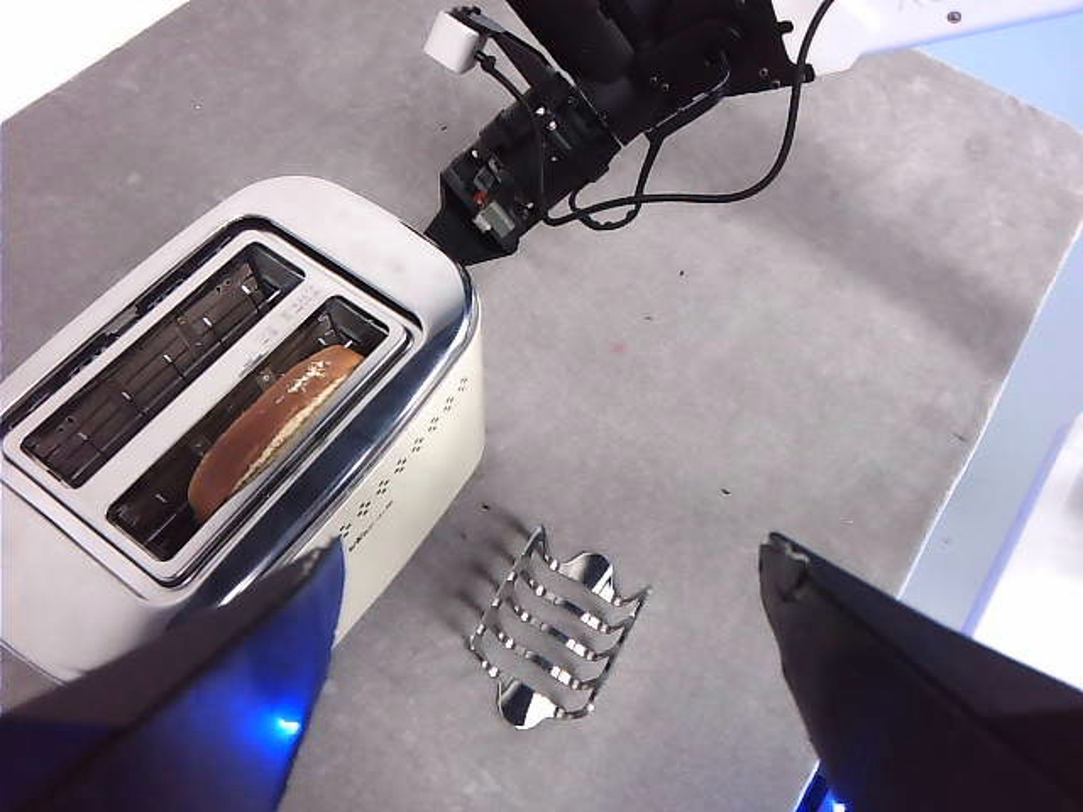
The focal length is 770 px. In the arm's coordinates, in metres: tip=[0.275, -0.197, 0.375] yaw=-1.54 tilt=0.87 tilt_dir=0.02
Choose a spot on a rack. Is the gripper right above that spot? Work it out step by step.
Rack: at (557, 621)
Where the gripper would land: (547, 761)
Offset right in the picture ≈ 0.006 m
Offset up in the picture ≈ 0.080 m
Picture right, in the arm's axes = (cos(yaw), sin(yaw)) = (cos(-1.54), sin(-1.54)) = (0.031, -1.000)
Picture up, in the arm's axes = (-sin(yaw), cos(yaw)) = (1.000, 0.031)
Move = offset right × picture right + offset up × picture up = 0.006 × (0.031, -1.000) + 0.080 × (1.000, 0.031) = (0.080, -0.004) m
New position = tip + move = (0.275, -0.197) + (0.080, -0.004) = (0.355, -0.201) m
Distance to move = √(0.080² + (-0.004)²) = 0.080 m
Lined up (within 0.02 m)? 0.080 ≥ 0.02, so no
